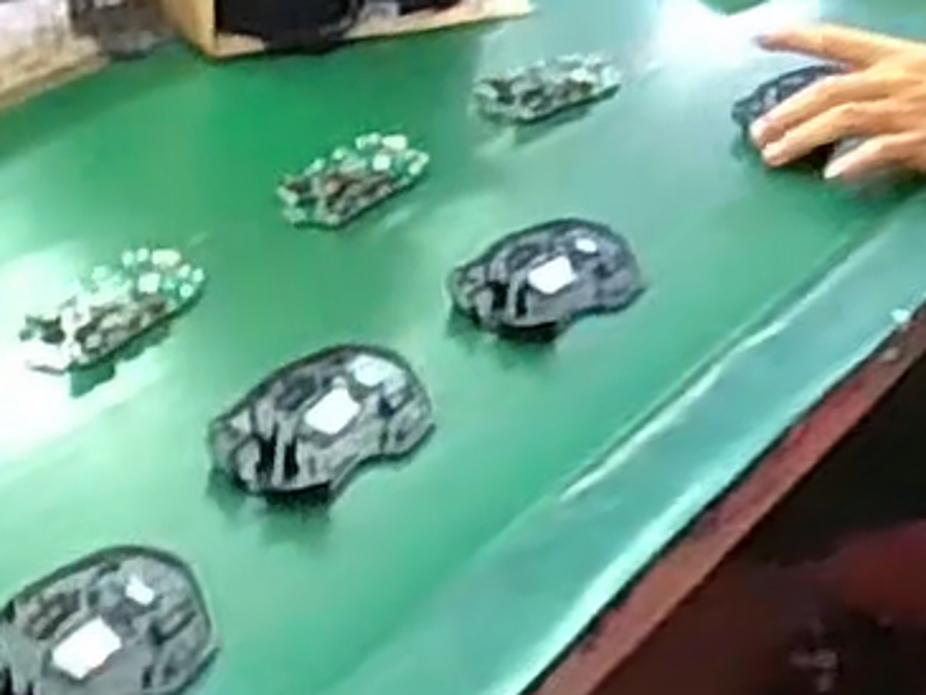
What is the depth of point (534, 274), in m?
0.82
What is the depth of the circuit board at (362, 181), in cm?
88.4
